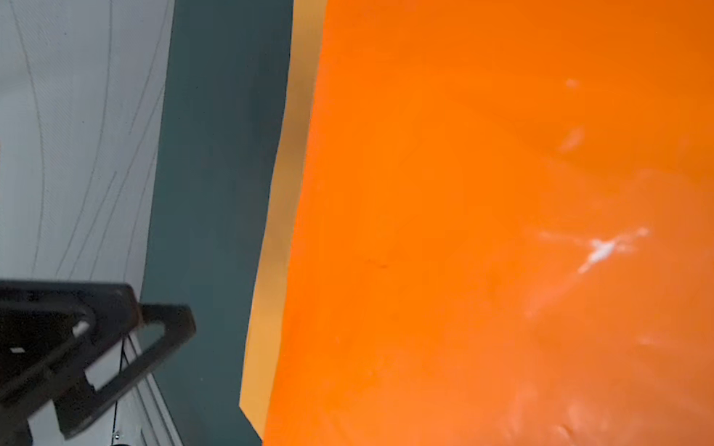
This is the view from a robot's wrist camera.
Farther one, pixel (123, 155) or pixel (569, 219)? pixel (123, 155)
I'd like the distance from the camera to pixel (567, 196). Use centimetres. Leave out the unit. 7.1
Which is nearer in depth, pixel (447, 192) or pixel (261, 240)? pixel (447, 192)
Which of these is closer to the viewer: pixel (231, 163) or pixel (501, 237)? pixel (501, 237)
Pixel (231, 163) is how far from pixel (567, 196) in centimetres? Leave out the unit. 32.2
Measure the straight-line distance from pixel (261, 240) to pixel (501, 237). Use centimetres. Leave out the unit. 25.2
